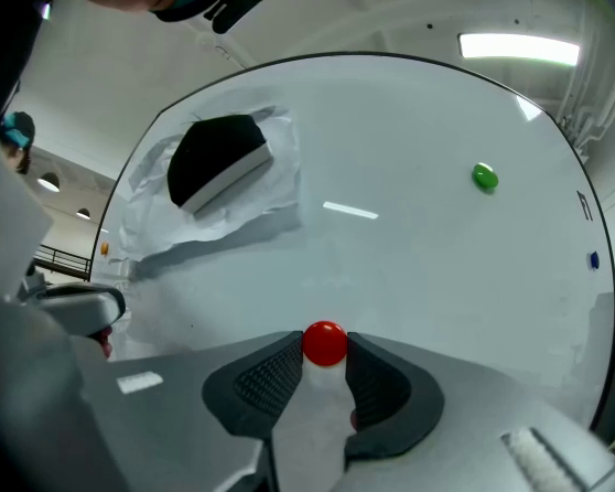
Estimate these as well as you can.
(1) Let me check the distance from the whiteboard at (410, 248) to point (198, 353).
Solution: Straight line: 20.2 centimeters.
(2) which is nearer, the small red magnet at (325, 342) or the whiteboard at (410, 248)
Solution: The small red magnet is nearer the lens.
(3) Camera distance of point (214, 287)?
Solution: That's 14.0 centimeters.
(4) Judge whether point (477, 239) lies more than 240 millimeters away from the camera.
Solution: Nope.
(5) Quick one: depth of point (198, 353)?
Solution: Point (198, 353) sits about 12.2 centimeters away.
